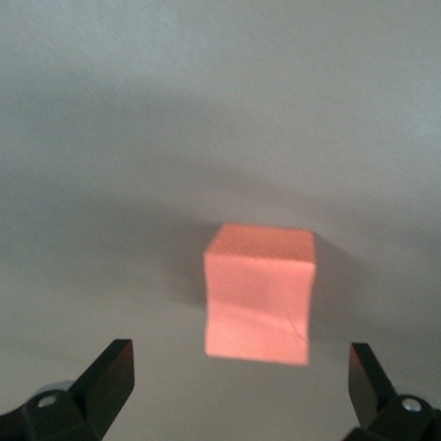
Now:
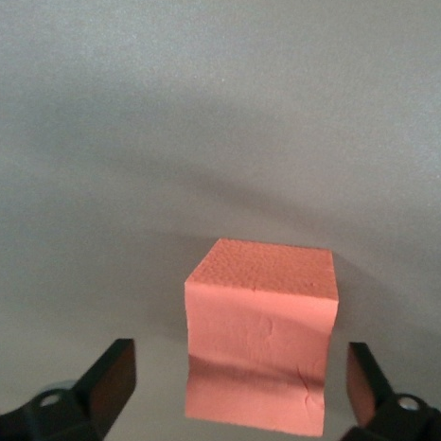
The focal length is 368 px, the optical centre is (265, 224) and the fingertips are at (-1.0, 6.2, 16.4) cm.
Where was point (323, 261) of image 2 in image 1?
[305, 239]
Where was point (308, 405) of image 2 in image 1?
[296, 341]
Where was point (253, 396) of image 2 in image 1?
[255, 335]
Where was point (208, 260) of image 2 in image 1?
[218, 239]
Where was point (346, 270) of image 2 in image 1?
[324, 245]
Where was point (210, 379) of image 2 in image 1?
[223, 324]
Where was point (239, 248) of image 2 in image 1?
[241, 230]
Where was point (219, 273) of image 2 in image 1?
[228, 248]
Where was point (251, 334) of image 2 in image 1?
[253, 290]
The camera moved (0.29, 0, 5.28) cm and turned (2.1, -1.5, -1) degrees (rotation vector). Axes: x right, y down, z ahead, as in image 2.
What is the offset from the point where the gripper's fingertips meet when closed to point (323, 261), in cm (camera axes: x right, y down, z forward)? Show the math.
Same point in image 1: (305, 239)
Lens distortion: small, but the point shifts too little to triangulate reliably
Depth by eye ≈ 17.1 cm
Right of the camera = (x - centre x) × depth / focal length = (323 - 265) × 17.1 / 368 = 2.7 cm
Down from the camera = (y - centre y) × depth / focal length = (261 - 224) × 17.1 / 368 = 1.7 cm
Offset = (right, down, depth) - fingertips = (2.7, 1.7, 17.1) - (-1.0, 6.2, 16.4) = (3.7, -4.5, 0.7) cm
If I closed now, would that point be between the fingertips? no
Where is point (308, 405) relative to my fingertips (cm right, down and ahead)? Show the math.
Same point in image 1: (296, 341)
Lens distortion: small
With the camera's turn undone = (296, 341) rotated by (-2.1, 1.5, 1) degrees = (304, 357)
Parallax in y = 357 - 405 = -48 px
Pixels from centre = 357 - 224 = 133 px
Depth = (focal length × move down - pixels from centre × move ahead) / parallax = (368 × 0 - 133 × 5.28) / (-48) = (0 - 702.24) / (-48) = -702.24 / (-48) = 14.6 cm
Right of the camera = (x - centre x) × depth / focal length = (308 - 265) × 14.6 / 368 = 1.7 cm
Down from the camera = (y - centre y) × depth / focal length = (405 - 224) × 14.6 / 368 = 7.2 cm
Offset = (right, down, depth) - fingertips = (1.7, 7.2, 14.6) - (-1.0, 6.2, 16.4) = (2.7, 1.0, -1.8) cm
If I closed now, would that point be between the fingertips? maybe
